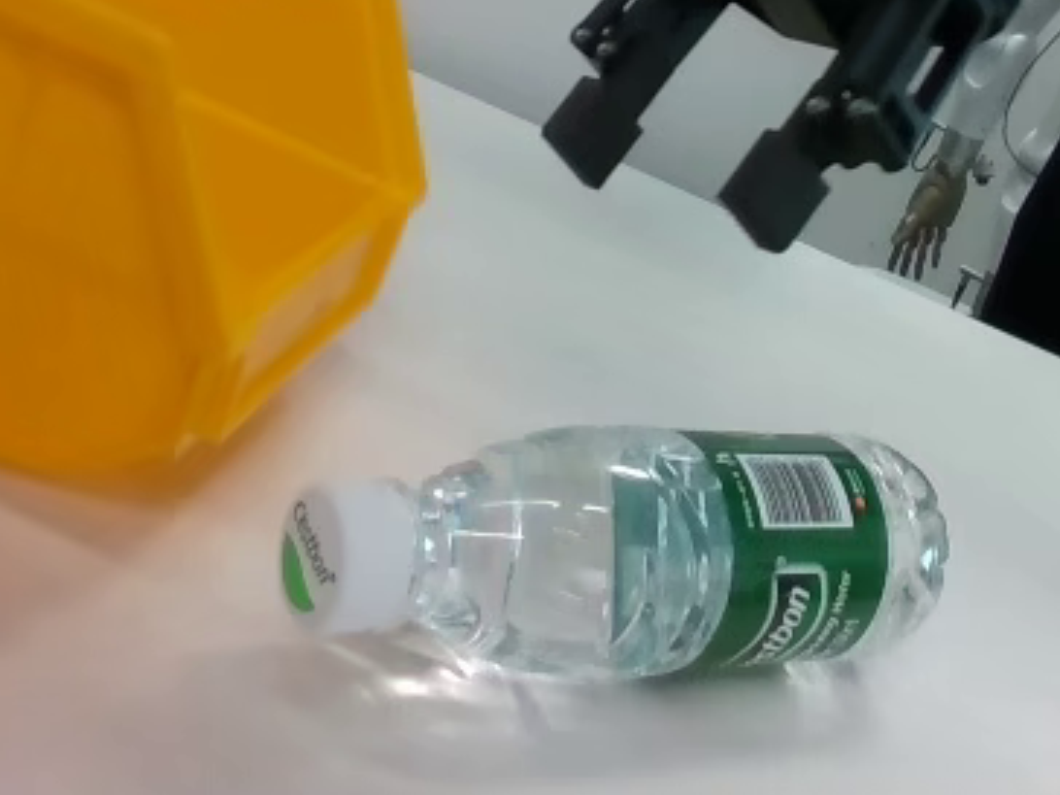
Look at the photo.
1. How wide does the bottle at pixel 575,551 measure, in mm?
About 57 millimeters across.
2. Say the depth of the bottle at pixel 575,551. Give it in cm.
Looks like 40.0 centimeters.
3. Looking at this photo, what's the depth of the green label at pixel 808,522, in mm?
435 millimeters, roughly.
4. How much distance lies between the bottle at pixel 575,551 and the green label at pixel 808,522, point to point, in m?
They're about 0.065 meters apart.
